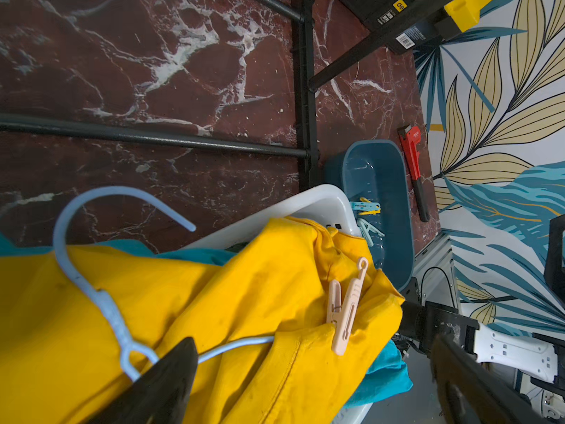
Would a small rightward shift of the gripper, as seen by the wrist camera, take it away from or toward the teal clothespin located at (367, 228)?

toward

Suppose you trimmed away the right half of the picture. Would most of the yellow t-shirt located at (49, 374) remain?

yes

